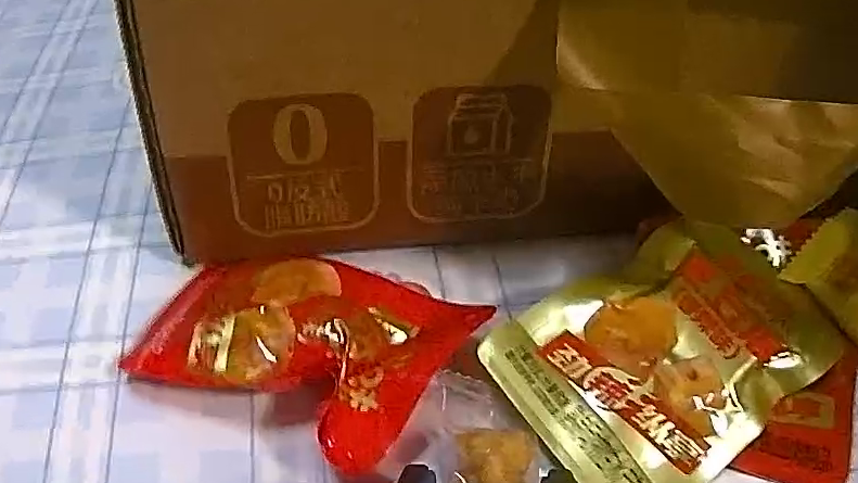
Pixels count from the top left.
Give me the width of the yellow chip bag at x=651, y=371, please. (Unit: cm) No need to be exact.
6 cm.

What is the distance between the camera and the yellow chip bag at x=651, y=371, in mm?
190 mm.

